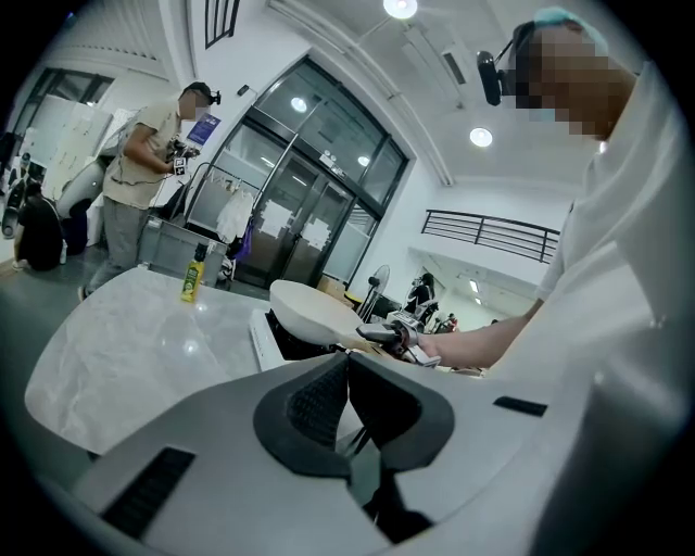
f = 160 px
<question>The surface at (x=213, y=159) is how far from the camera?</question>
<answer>Along the camera's viewing axis, the surface at (x=213, y=159) is 170.4 cm out.</answer>
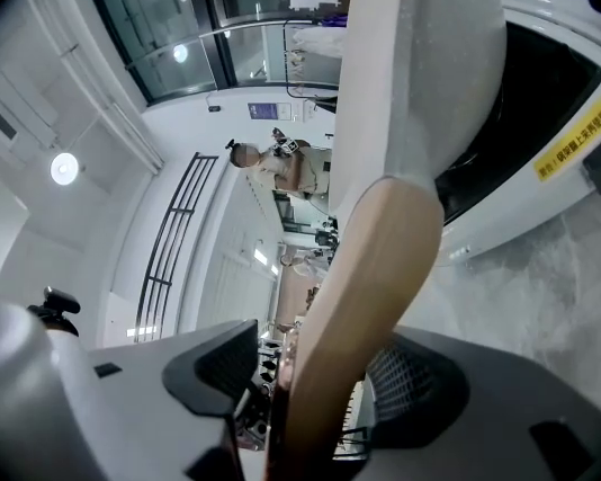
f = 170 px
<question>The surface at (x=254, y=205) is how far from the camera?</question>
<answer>Along the camera's viewing axis, the surface at (x=254, y=205) is 450.0 cm out.</answer>
